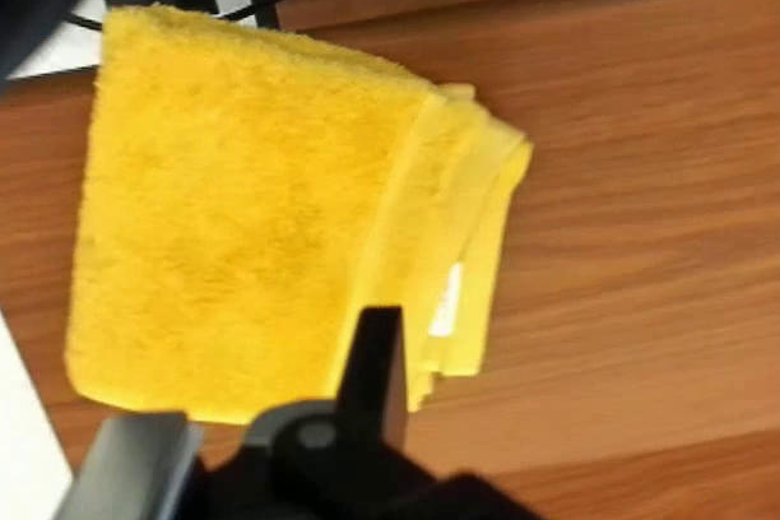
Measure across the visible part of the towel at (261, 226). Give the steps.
Actual size ≈ 17.4 cm
Edge pixels: (82, 197), (497, 265)
Size in the image = √((497 − 82)² + (265 − 197)²) = 421 px
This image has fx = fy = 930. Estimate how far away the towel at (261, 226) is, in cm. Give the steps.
Depth = focal length × actual size / size in the image = 930 × 17.4 / 421 = 38.4 cm
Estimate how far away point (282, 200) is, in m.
0.384
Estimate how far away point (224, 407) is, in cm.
41.5
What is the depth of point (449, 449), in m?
0.489
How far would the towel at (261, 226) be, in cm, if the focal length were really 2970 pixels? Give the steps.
Depth = focal length × actual size / size in the image = 2970 × 17.4 / 421 = 122.8 cm
